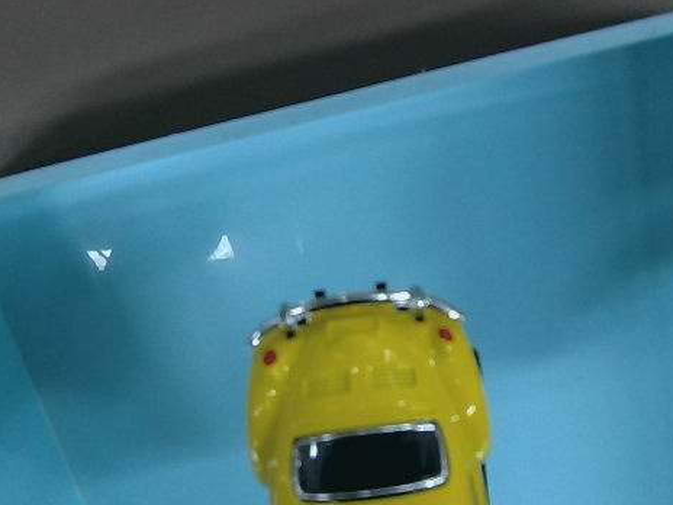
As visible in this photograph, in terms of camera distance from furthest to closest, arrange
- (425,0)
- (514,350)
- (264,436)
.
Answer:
(514,350), (425,0), (264,436)

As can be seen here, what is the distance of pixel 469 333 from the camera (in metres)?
0.246

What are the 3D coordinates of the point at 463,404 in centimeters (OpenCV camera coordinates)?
(2.4, 2.9, 12.7)

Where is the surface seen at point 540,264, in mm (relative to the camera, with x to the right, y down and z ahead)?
(73, 4, 238)

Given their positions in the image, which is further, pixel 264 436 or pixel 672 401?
pixel 672 401

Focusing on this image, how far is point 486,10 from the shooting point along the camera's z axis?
219mm

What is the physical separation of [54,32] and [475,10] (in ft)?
0.459

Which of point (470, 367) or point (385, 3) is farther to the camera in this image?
point (385, 3)

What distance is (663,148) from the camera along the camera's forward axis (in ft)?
0.741

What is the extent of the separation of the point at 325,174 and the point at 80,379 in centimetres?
12.5

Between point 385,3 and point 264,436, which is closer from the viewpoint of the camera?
point 264,436

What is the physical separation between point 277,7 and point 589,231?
0.131 metres

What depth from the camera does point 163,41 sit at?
22.6cm

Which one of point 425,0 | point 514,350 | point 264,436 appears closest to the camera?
point 264,436

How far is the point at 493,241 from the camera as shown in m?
0.236

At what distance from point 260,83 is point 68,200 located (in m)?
0.081

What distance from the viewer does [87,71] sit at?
0.754 feet

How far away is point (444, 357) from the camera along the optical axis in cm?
13.2

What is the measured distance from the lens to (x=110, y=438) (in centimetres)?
26.5

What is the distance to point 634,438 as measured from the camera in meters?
0.254

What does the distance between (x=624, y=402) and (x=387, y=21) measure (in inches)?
6.46

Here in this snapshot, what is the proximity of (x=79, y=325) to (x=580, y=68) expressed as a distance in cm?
20.1

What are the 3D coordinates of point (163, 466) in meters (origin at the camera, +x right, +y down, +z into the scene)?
(-0.070, 0.086, 0.268)
